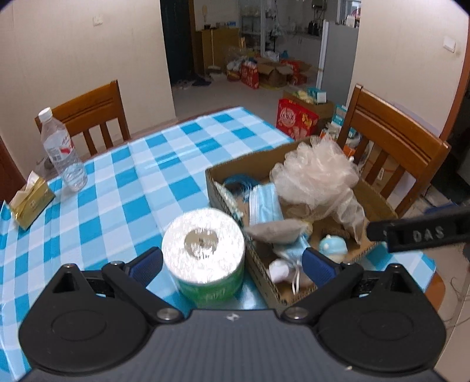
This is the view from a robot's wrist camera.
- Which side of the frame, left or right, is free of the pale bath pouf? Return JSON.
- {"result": "left"}
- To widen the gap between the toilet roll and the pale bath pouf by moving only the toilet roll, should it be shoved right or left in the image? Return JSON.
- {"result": "left"}
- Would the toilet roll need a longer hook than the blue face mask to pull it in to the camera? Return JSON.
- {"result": "no"}
